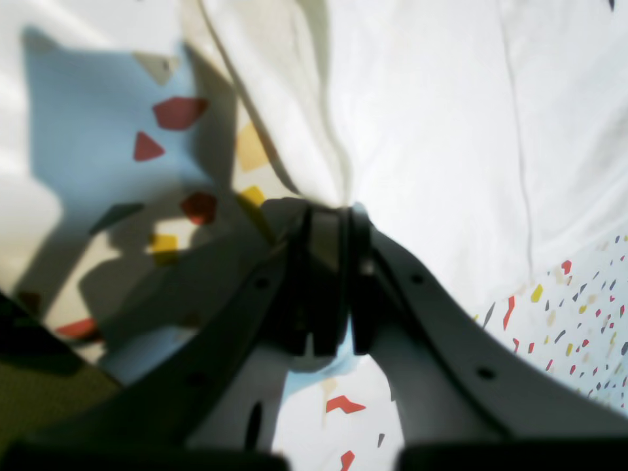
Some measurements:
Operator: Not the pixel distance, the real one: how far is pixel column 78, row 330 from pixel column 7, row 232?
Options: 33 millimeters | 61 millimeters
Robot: 33 millimeters
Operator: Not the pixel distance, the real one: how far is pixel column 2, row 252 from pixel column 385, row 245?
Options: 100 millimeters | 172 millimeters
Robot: 100 millimeters
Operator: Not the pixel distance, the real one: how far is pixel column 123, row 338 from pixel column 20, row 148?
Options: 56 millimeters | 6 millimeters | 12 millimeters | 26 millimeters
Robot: 56 millimeters
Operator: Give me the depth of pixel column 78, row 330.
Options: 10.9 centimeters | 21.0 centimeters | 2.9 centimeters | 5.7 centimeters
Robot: 10.9 centimeters
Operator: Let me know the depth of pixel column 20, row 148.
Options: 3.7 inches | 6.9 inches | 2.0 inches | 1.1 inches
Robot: 3.7 inches
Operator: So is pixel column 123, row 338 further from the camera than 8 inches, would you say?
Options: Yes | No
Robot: No
